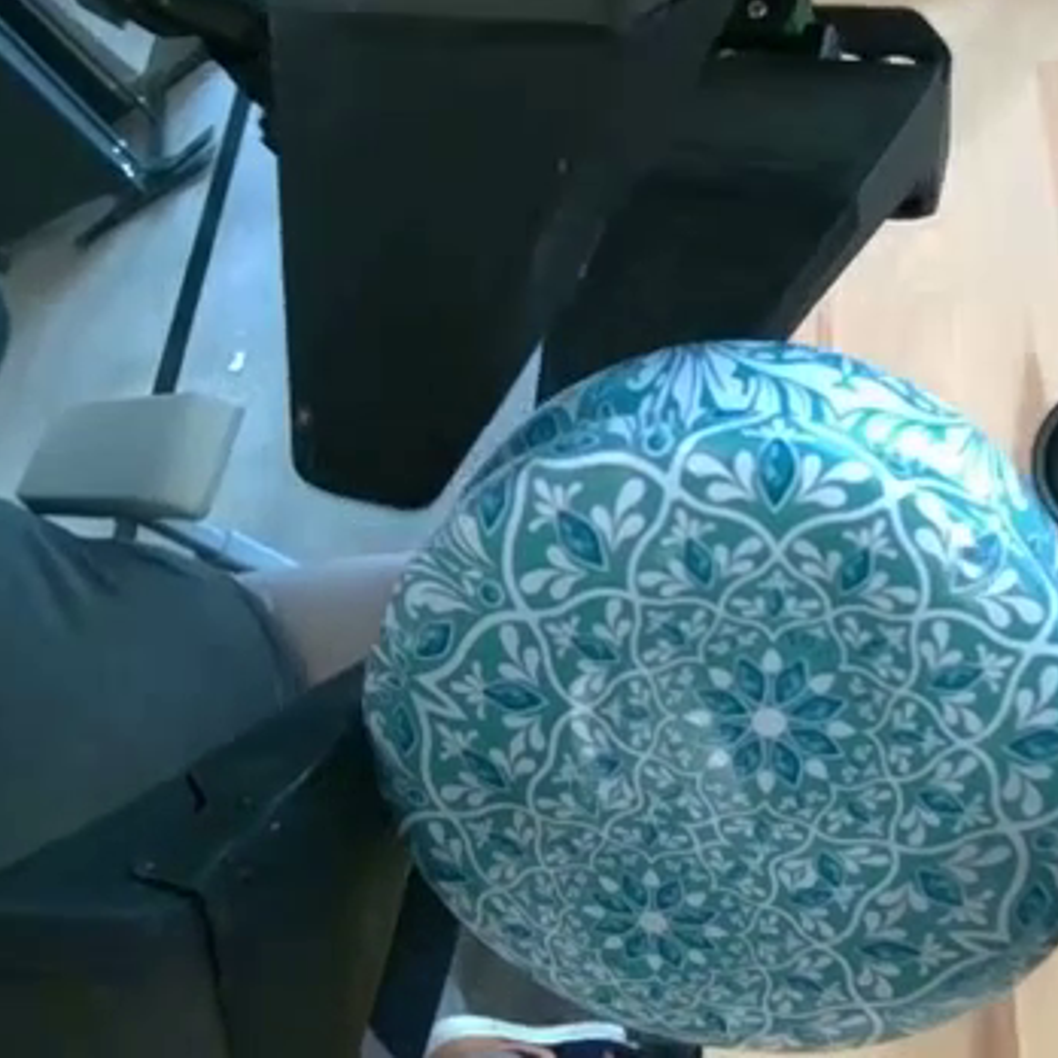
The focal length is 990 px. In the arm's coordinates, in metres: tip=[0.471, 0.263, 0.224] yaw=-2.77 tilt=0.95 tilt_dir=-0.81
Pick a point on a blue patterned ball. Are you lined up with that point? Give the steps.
Blue patterned ball: pixel (740, 709)
Going straight down, the gripper lands at: (737, 674)
Offset right in the image ≈ 0.011 m
Offset up in the image ≈ -0.013 m
Image right, in the arm's axes = (cos(yaw), sin(yaw)) = (cos(-2.77), sin(-2.77)) = (-0.932, -0.363)
Image up, in the arm's axes = (-sin(yaw), cos(yaw)) = (0.363, -0.932)
Move = offset right × image right + offset up × image up = 0.011 × (-0.932, -0.363) + (-0.013) × (0.363, -0.932) = (-0.015, 0.008) m
New position = tip + move = (0.471, 0.263) + (-0.015, 0.008) = (0.456, 0.271) m
Distance to move = √((-0.015)² + 0.008²) = 0.017 m
Lined up (within 0.02 m)? 0.017 < 0.02, so yes
